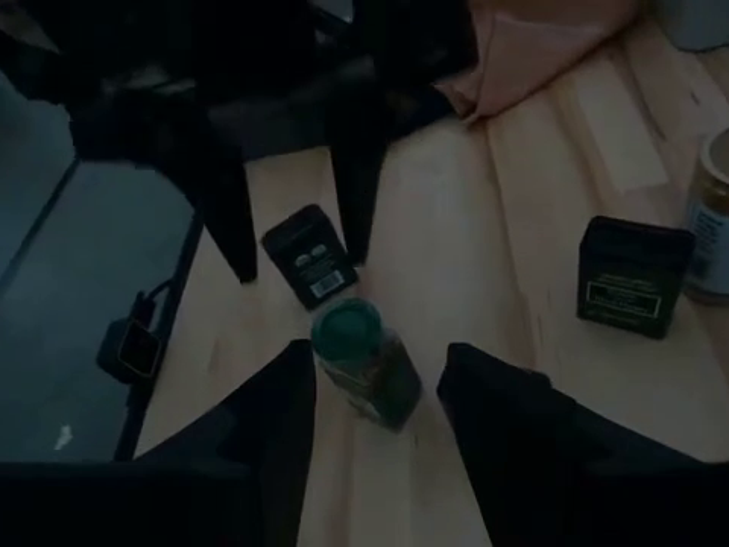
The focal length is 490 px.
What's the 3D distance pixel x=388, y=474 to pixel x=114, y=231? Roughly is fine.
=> 224 centimeters.
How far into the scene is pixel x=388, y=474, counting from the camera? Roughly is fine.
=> 34 centimeters.
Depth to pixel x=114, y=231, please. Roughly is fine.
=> 222 centimeters.
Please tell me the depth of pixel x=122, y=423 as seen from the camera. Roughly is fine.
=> 44 centimeters.
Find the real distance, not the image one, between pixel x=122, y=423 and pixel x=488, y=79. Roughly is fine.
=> 50 centimeters.
